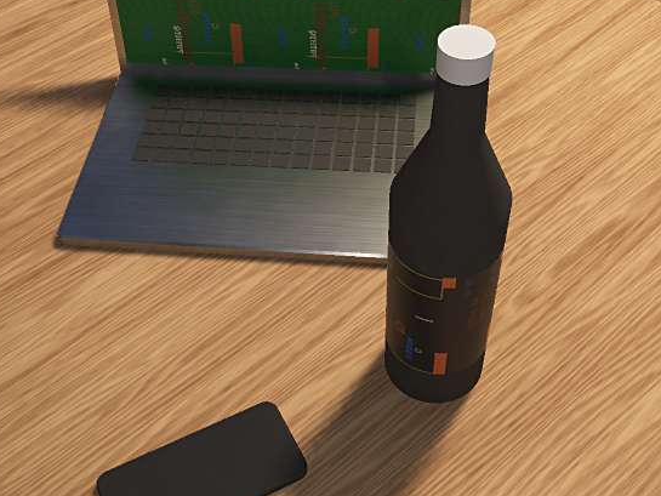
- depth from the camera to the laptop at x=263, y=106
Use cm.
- Looks like 89.1 cm.
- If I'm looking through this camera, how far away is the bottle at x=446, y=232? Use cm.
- It's about 53.6 cm away.
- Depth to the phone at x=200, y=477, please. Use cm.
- Close to 63.4 cm.
